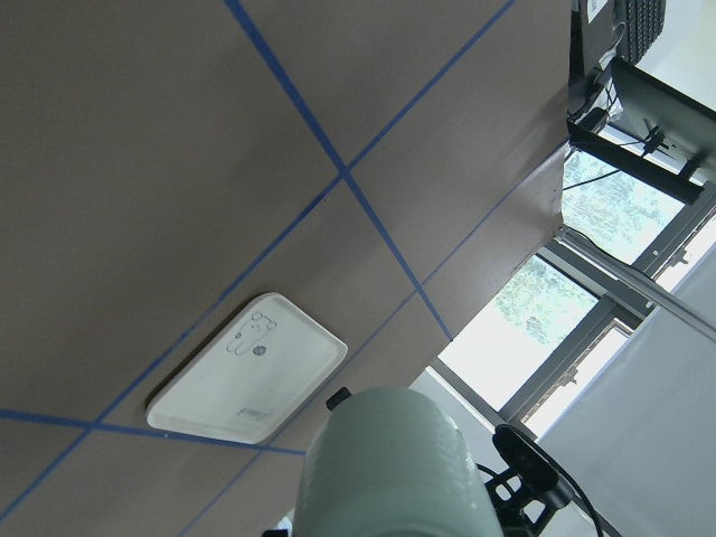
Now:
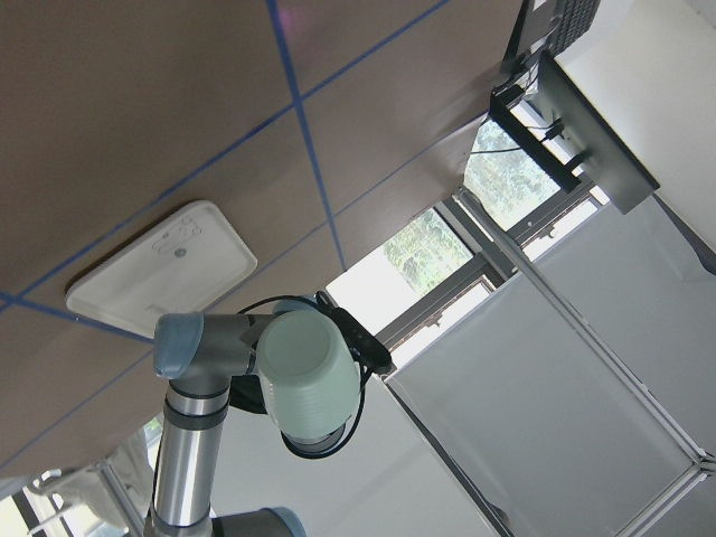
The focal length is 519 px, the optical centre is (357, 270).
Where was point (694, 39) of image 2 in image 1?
out of view
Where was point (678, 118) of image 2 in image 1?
out of view
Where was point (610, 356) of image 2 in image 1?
out of view
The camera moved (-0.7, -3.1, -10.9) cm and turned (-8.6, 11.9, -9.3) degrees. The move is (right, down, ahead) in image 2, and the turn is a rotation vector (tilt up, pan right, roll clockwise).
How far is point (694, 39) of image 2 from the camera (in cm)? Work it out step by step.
Match in image 1: out of view, so can't triangulate
Depth by eye ≈ 146.8 cm
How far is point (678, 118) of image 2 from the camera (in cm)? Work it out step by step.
Match in image 1: out of view, so can't triangulate
Depth by eye ≈ 174.8 cm
